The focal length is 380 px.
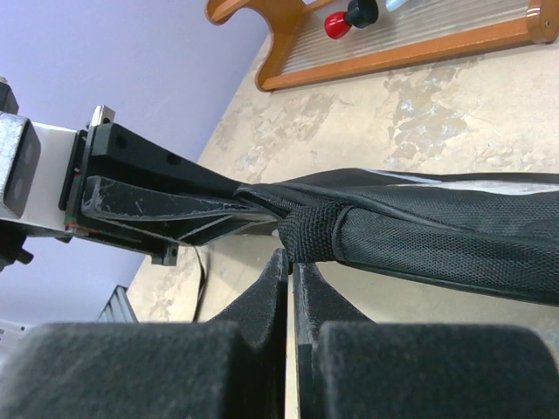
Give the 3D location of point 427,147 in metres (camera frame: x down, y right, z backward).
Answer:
(-0.062, 0.147, -0.370)

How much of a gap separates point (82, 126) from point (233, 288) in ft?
1.627

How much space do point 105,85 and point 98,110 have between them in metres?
0.622

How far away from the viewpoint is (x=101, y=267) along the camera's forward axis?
33.62 inches

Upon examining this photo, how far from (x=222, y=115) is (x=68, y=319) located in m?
0.573

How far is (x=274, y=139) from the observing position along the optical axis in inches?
24.65

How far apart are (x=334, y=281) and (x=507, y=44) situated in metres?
0.277

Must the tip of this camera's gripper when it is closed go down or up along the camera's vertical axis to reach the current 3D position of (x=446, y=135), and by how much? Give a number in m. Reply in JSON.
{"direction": "up", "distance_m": 0.089}

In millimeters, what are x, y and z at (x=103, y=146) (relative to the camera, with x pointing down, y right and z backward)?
(-35, -97, -213)

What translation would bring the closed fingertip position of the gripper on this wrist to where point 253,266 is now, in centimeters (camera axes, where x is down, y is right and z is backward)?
(5.9, -3.9, -36.0)

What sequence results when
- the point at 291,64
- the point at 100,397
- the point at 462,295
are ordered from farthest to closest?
the point at 291,64 → the point at 462,295 → the point at 100,397

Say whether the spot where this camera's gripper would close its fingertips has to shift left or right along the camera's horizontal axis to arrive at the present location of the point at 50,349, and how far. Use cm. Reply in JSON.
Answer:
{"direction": "left", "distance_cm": 2.5}

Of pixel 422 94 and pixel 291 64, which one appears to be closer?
pixel 422 94

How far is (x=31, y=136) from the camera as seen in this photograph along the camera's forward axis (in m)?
0.187

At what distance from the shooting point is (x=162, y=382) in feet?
0.103

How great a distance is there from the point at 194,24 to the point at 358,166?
60.1cm

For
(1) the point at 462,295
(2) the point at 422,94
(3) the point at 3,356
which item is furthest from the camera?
(3) the point at 3,356

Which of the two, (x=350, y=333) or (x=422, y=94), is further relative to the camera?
(x=422, y=94)

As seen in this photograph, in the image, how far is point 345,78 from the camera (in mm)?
542

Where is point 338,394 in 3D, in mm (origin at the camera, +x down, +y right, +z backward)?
(16, 5, -31)

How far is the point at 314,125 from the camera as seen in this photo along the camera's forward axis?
55.1 centimetres

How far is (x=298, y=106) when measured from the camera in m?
0.612

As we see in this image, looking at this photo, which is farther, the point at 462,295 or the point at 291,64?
the point at 291,64

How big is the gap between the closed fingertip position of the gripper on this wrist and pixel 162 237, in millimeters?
137

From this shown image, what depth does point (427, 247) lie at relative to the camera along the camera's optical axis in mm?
139

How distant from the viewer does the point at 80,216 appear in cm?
21.5

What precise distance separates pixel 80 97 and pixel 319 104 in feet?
1.621
